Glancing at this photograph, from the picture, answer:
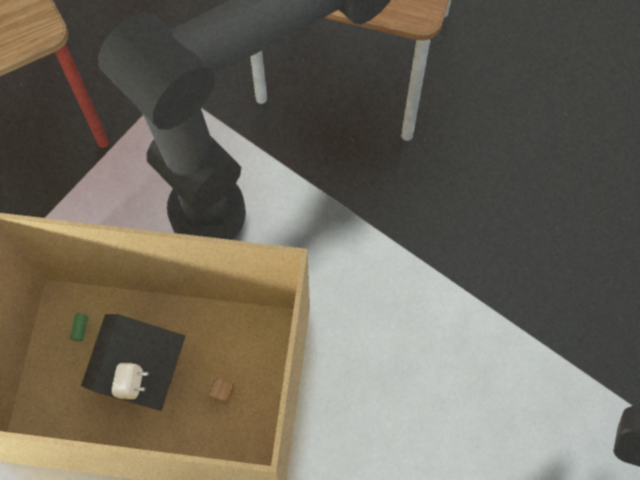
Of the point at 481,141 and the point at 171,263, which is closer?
the point at 171,263

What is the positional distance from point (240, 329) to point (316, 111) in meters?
1.170

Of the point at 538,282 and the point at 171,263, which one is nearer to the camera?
the point at 171,263

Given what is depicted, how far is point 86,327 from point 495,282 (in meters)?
1.159

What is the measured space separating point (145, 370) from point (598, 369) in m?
1.278

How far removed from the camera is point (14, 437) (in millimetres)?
1026

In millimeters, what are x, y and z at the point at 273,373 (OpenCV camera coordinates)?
(-63, 180, 1274)

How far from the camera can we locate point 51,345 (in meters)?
1.290

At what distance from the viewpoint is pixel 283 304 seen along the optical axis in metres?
1.295

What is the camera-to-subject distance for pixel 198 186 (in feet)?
3.833

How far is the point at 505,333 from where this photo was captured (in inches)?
51.06

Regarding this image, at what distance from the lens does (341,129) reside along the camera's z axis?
7.724 feet

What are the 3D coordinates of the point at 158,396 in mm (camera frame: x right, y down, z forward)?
(-200, 194, 1170)

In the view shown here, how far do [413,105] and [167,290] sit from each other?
105.2 centimetres

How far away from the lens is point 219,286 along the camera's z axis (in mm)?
1258

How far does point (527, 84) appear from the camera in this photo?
7.880ft

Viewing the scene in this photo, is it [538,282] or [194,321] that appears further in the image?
[538,282]
